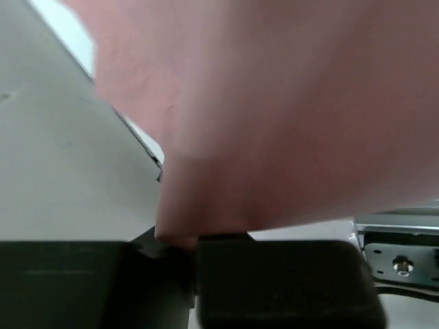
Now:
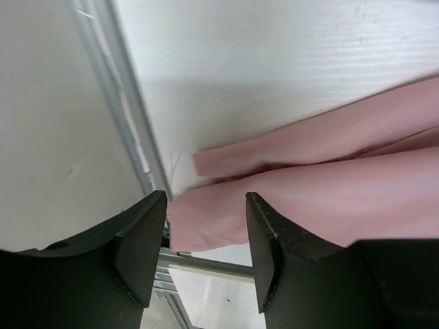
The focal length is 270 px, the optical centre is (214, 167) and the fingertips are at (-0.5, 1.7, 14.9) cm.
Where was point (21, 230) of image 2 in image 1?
out of view
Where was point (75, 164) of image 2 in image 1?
[11, 91]
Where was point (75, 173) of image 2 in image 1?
[12, 98]
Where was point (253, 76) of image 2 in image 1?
out of view
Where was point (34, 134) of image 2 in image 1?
out of view
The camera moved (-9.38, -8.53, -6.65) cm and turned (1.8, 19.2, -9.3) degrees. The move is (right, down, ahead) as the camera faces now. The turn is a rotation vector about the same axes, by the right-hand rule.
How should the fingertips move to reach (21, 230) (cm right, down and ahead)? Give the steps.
Match in image 1: out of view, so can't triangulate
Depth by eye: about 17.1 cm
Right of the camera: about -12.4 cm
Down from the camera: about 4.1 cm
Offset = (right, down, depth) - fingertips = (-12.4, 4.1, 17.1) - (-0.5, 1.7, 14.9) = (-11.9, 2.4, 2.2) cm
Between the fingers? no
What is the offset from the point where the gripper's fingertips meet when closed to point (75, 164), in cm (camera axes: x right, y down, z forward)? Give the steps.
Match in image 1: (11, 91)
Lens distortion: small
Without the rotation = (11, 91) rotated by (-1.8, -19.2, 9.3) degrees = (-158, 17)
Shift in x = -158 - 75 = -233 px
Pixels from centre = -158 - 214 = -372 px
Depth = (focal length * move right - pixels from centre * move ahead) / shift = (270 * (-9.38) - (-372) * (-6.65)) / (-233) = (-2532.6 - 2473.8) / (-233) = -5006.4 / (-233) = 21.5 cm
Right of the camera = (x - centre x) * depth / focal length = (75 - 214) * 21.5 / 270 = -11.1 cm
Down from the camera = (y - centre y) * depth / focal length = (164 - 167) * 21.5 / 270 = -0.2 cm
Offset = (right, down, depth) - fingertips = (-11.1, -0.2, 21.5) - (-0.5, 1.7, 14.9) = (-10.6, -1.9, 6.6) cm
Between the fingers? no
